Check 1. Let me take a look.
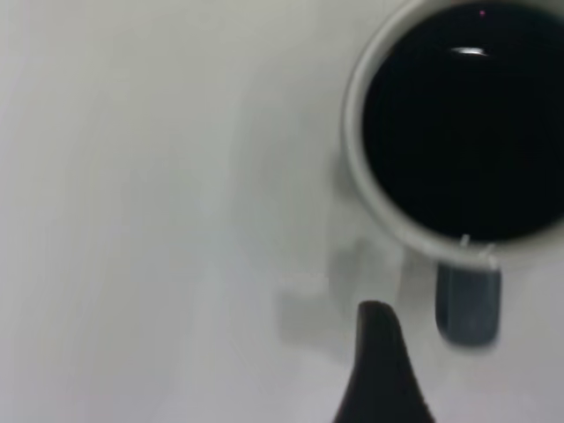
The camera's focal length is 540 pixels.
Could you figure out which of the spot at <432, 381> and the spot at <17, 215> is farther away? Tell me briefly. It's the spot at <17, 215>.
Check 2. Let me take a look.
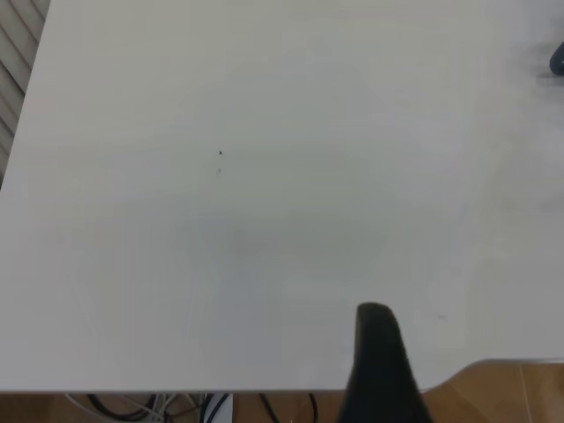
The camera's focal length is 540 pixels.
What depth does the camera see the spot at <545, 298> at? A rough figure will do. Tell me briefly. The spot at <545, 298> sits about 468 mm away.
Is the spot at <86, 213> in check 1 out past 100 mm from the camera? Yes.
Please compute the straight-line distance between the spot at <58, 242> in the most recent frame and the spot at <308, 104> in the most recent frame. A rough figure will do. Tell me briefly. Just about 282 mm.
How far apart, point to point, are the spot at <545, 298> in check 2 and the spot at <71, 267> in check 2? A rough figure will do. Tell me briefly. About 418 mm.
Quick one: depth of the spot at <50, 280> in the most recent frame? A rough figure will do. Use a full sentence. The camera is 489 mm from the spot at <50, 280> in the most recent frame.
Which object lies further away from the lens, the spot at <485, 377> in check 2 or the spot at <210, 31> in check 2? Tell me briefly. That would be the spot at <485, 377> in check 2.
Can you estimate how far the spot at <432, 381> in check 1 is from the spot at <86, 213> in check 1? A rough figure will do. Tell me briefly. About 197 mm apart.
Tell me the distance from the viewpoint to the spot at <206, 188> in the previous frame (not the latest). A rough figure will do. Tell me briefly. Roughly 275 mm.
